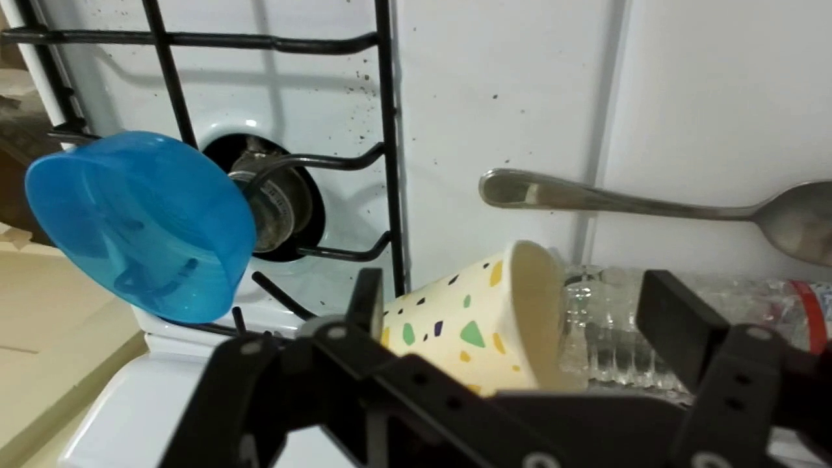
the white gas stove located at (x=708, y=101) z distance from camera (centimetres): 20.6
